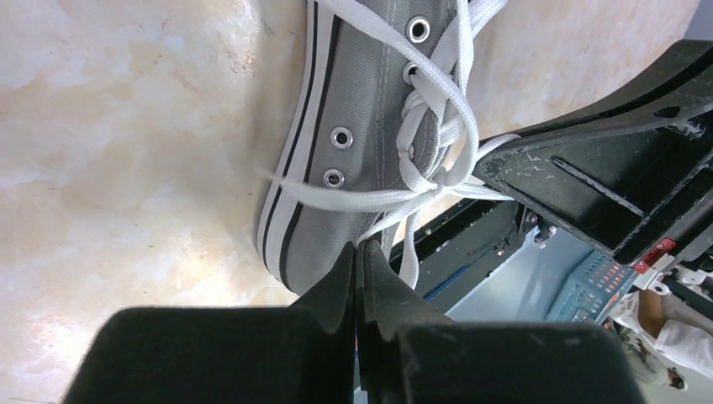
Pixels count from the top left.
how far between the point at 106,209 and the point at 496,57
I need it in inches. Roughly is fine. 10 inches.
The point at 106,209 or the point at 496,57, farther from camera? The point at 496,57.
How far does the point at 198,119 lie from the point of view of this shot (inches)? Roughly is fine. 6 inches.
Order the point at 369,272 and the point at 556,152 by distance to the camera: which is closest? The point at 369,272.
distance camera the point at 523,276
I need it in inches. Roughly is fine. 22 inches.
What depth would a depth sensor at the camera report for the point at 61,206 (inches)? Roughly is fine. 5 inches.
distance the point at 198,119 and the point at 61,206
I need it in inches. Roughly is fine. 2 inches.
